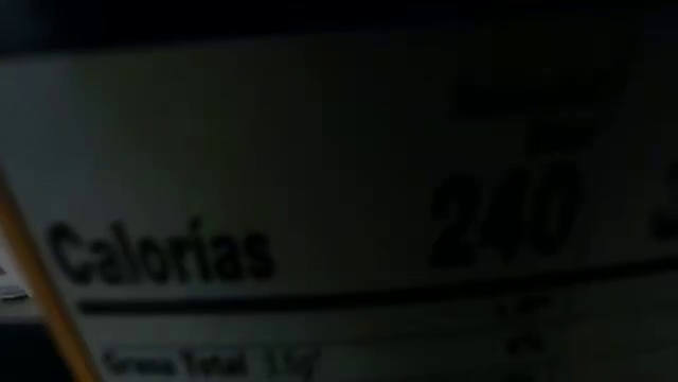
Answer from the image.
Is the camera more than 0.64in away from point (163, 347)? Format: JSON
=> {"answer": true}
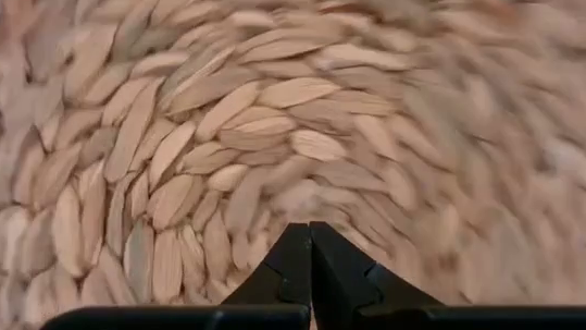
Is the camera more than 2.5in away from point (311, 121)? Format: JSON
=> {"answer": true}
